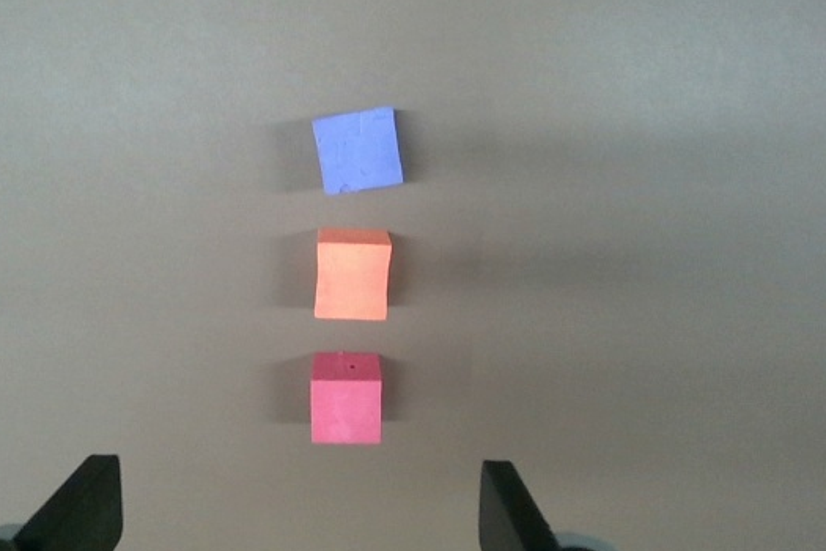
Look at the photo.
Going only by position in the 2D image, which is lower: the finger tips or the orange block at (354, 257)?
the finger tips
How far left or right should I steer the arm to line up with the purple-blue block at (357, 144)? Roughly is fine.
right by 2 cm
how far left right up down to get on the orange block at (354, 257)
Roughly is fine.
right by 2 cm; up by 4 cm
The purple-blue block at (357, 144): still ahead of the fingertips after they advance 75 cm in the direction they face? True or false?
false
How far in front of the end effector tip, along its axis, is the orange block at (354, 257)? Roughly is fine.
33 cm
